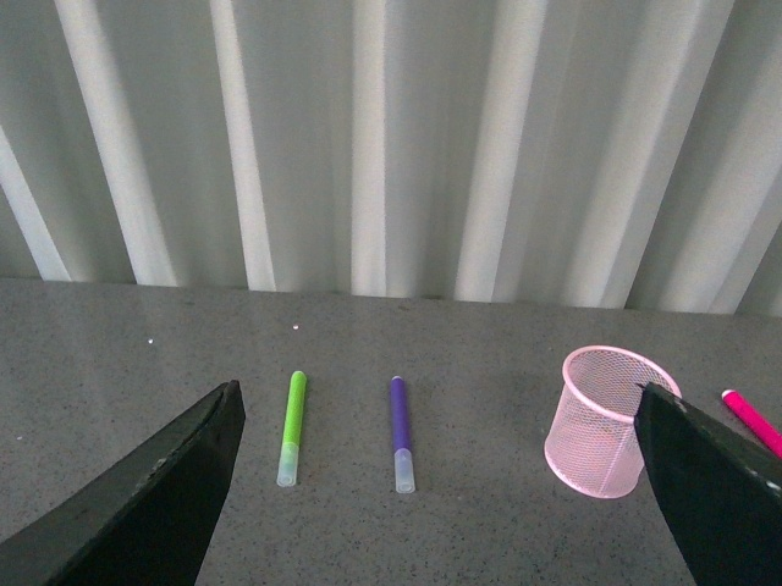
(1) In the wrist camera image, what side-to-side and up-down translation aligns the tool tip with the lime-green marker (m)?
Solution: left: 0.099, down: 0.256
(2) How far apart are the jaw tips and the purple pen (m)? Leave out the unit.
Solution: 0.371
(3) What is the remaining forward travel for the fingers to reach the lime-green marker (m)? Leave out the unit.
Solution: 0.244
